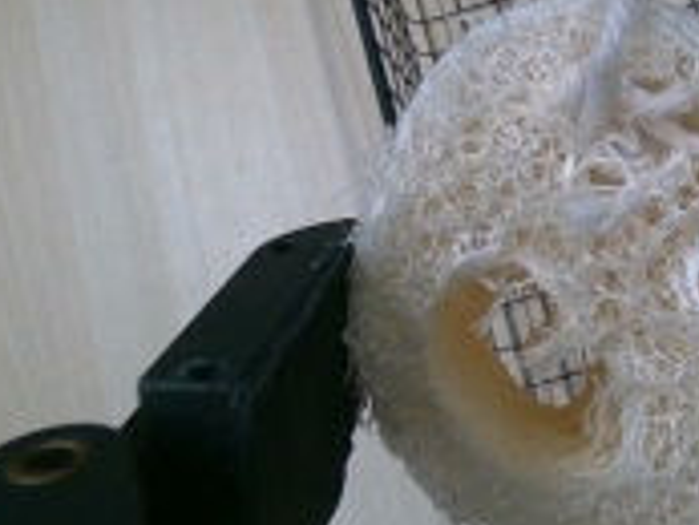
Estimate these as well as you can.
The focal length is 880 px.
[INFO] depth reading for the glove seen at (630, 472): Can't see any glove
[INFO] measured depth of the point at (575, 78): 2.8 in
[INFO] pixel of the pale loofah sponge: (636, 276)
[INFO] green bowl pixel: Not in the image
